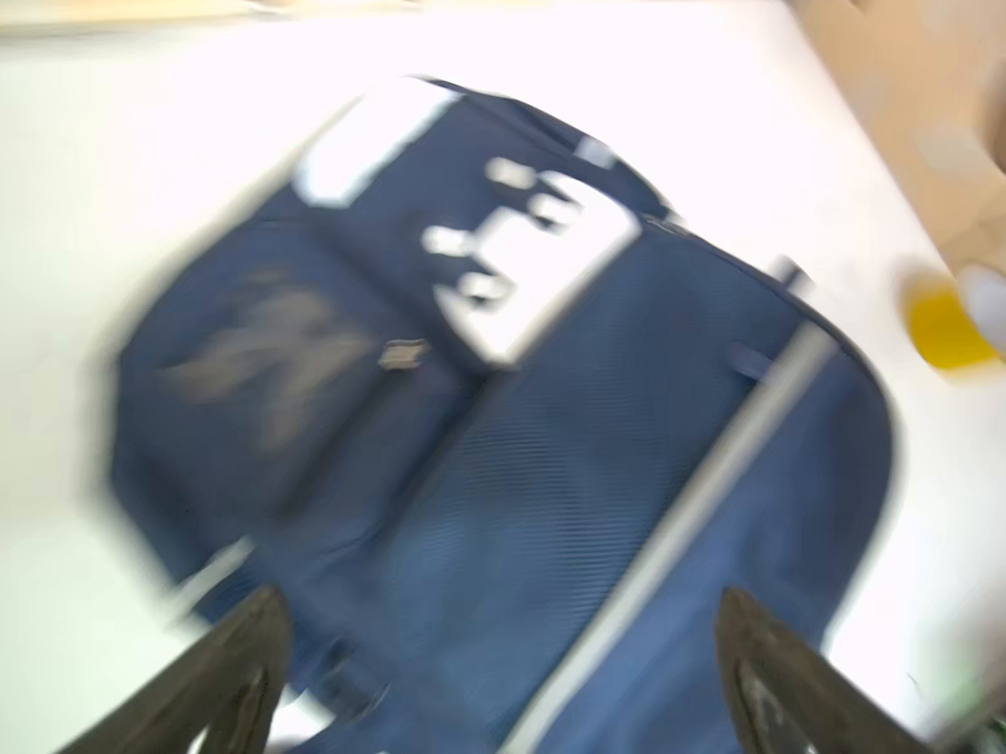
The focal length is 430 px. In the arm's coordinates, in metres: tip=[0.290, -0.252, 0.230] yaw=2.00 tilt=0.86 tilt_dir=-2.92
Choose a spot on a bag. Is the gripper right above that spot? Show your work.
Bag: at (520, 423)
Going straight down, the gripper lands at: (448, 575)
Gap right in the image ≈ 0.032 m
Gap up in the image ≈ 0.066 m
Image right, in the arm's axes = (cos(yaw), sin(yaw)) = (cos(2.00), sin(2.00)) = (-0.416, 0.909)
Image up, in the arm's axes = (-sin(yaw), cos(yaw)) = (-0.909, -0.416)
Move = gap right · image right + gap up · image up = 0.032 · (-0.416, 0.909) + 0.066 · (-0.909, -0.416) = (-0.073, 0.002) m
Goal = tip + move = (0.290, -0.252) + (-0.073, 0.002) = (0.217, -0.250) m
Distance to move = √((-0.073)² + 0.002²) = 0.073 m
Lined up (within 0.02 m)? 0.073 ≥ 0.02, so no
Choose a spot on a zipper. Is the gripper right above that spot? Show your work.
Zipper: at (399, 361)
Going straight down, the gripper lands at: (448, 575)
Gap right in the image ≈ -0.030 m
Gap up in the image ≈ 0.103 m
Image right, in the arm's axes = (cos(yaw), sin(yaw)) = (cos(2.00), sin(2.00)) = (-0.416, 0.909)
Image up, in the arm's axes = (-sin(yaw), cos(yaw)) = (-0.909, -0.416)
Move = gap right · image right + gap up · image up = -0.030 · (-0.416, 0.909) + 0.103 · (-0.909, -0.416) = (-0.081, -0.070) m
Goal = tip + move = (0.290, -0.252) + (-0.081, -0.070) = (0.209, -0.322) m
Distance to move = √((-0.081)² + (-0.070)²) = 0.107 m
Lined up (within 0.02 m)? 0.107 ≥ 0.02, so no
